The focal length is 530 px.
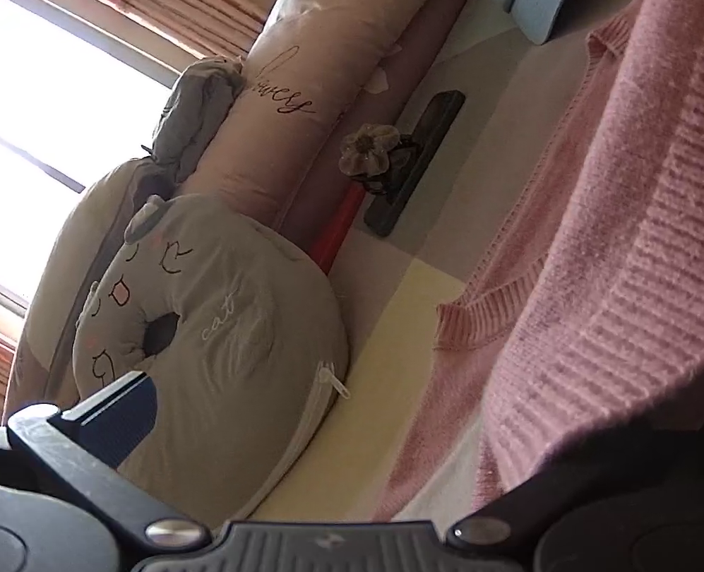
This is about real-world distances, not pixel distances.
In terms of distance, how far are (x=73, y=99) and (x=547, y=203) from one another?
2.441 metres

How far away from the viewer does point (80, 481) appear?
7.0 cm

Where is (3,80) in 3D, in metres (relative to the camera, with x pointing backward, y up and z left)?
(-1.973, 0.964, 1.660)

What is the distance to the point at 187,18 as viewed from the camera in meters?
1.933

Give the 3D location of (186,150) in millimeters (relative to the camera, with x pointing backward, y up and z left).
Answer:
(-644, 175, 215)

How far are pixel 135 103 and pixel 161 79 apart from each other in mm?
169

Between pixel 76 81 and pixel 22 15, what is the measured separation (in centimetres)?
47.8

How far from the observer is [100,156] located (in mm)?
2196

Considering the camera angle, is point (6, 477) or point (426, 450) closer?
point (6, 477)

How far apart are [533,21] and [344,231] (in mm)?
316

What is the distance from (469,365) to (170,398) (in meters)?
0.309

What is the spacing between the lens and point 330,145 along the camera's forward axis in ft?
2.023

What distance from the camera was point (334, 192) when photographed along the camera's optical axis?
62.2 centimetres

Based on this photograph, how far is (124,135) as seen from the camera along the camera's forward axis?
2.204 m

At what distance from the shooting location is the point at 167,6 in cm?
190.2

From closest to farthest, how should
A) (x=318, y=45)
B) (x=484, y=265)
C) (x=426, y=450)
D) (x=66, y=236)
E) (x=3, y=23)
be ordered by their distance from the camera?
1. (x=426, y=450)
2. (x=484, y=265)
3. (x=318, y=45)
4. (x=66, y=236)
5. (x=3, y=23)

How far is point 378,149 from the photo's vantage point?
0.490m

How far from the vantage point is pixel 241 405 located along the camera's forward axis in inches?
16.14

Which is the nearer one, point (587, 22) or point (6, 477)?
point (6, 477)

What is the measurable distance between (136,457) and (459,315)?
35.4 cm

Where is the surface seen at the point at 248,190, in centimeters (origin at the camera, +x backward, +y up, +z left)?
(-58.8, 10.9, 11.8)

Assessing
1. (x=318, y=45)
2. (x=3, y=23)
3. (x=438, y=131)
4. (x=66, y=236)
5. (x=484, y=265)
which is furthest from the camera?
(x=3, y=23)

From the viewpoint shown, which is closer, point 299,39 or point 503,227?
point 503,227
